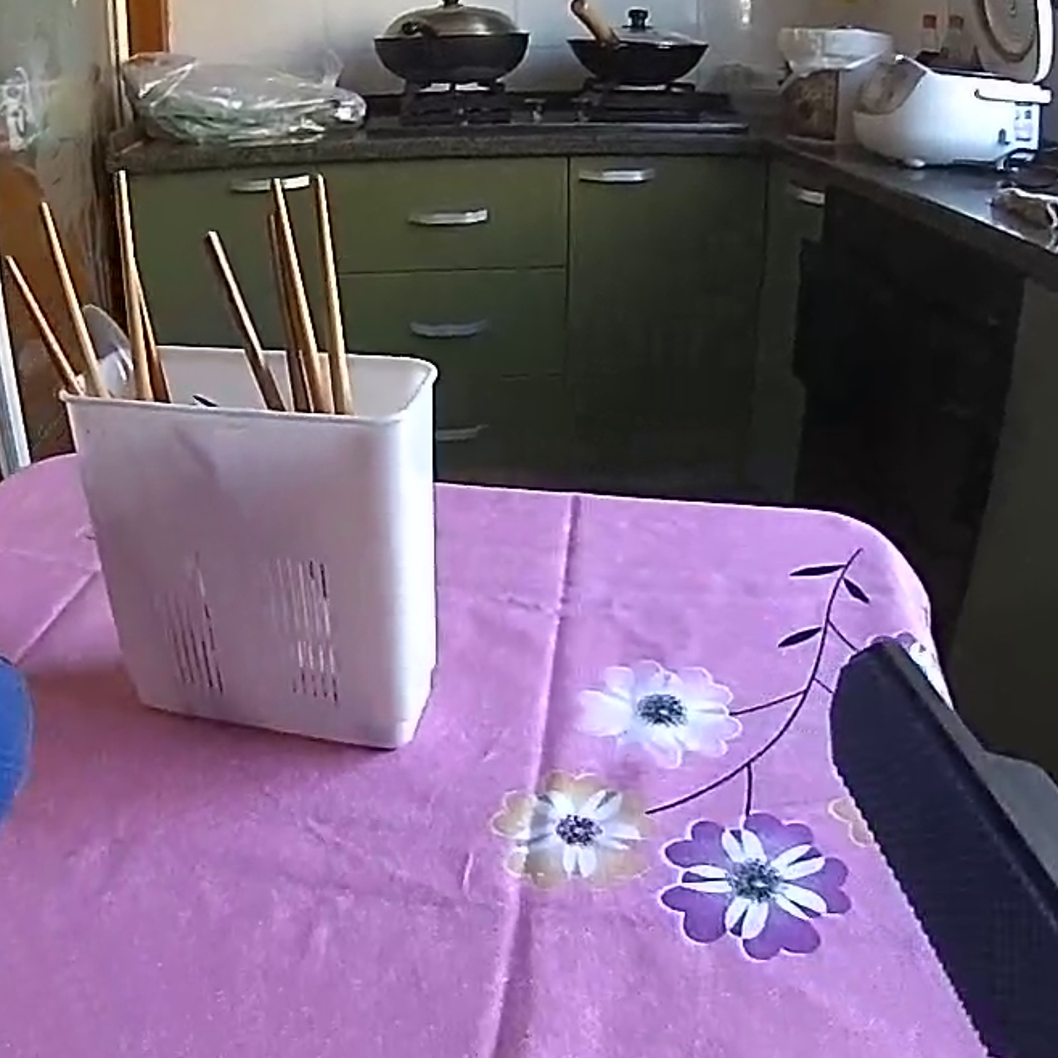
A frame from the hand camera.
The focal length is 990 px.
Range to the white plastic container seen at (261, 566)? about 380 mm
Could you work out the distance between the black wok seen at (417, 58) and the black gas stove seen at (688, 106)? about 585 mm
